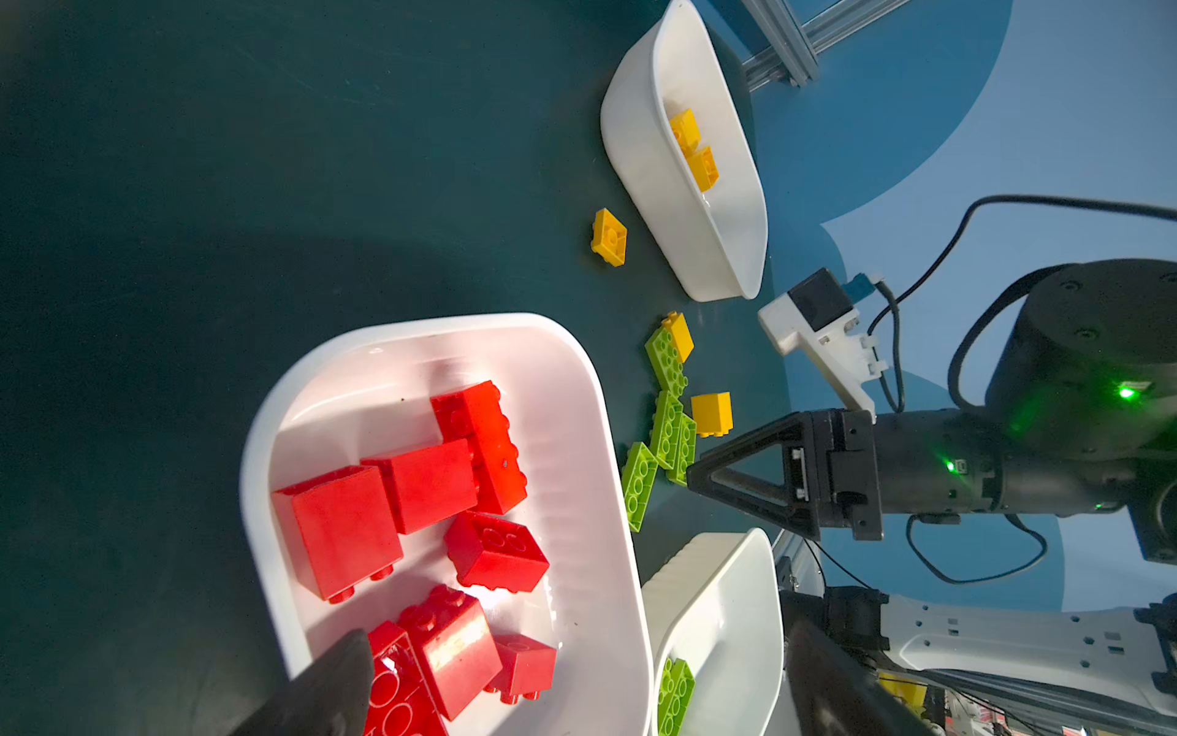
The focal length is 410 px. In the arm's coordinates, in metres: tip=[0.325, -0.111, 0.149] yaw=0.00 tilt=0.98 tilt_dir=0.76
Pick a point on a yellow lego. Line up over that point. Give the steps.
Yellow lego: at (676, 323)
Going straight down, the gripper lands at: (380, 564)
Error right in the picture ≈ 0.279 m
Error up in the picture ≈ 0.163 m
Picture right, in the arm's axes = (cos(yaw), sin(yaw)) = (cos(0.00), sin(0.00)) = (1.000, 0.000)
Picture up, in the arm's axes = (-sin(yaw), cos(yaw)) = (0.000, 1.000)
Move = error right * picture right + error up * picture up = 0.279 * (1.000, 0.000) + 0.163 * (0.000, 1.000) = (0.279, 0.163) m
New position = tip + move = (0.325, -0.111) + (0.279, 0.163) = (0.604, 0.052) m
Distance to move = sqrt(0.279^2 + 0.163^2) = 0.323 m
Lined up already (within 0.02 m)? 0.323 >= 0.02, so no
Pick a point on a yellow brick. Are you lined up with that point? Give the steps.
Yellow brick: at (610, 231)
Going straight down, the gripper lands at: (380, 564)
Error right in the picture ≈ 0.174 m
Error up in the picture ≈ 0.209 m
Picture right, in the arm's axes = (cos(yaw), sin(yaw)) = (cos(0.00), sin(0.00)) = (1.000, 0.000)
Picture up, in the arm's axes = (-sin(yaw), cos(yaw)) = (0.000, 1.000)
Move = error right * picture right + error up * picture up = 0.174 * (1.000, 0.000) + 0.209 * (0.000, 1.000) = (0.174, 0.209) m
New position = tip + move = (0.325, -0.111) + (0.174, 0.209) = (0.499, 0.098) m
Distance to move = sqrt(0.174^2 + 0.209^2) = 0.272 m
Lined up (within 0.02 m)? 0.272 >= 0.02, so no
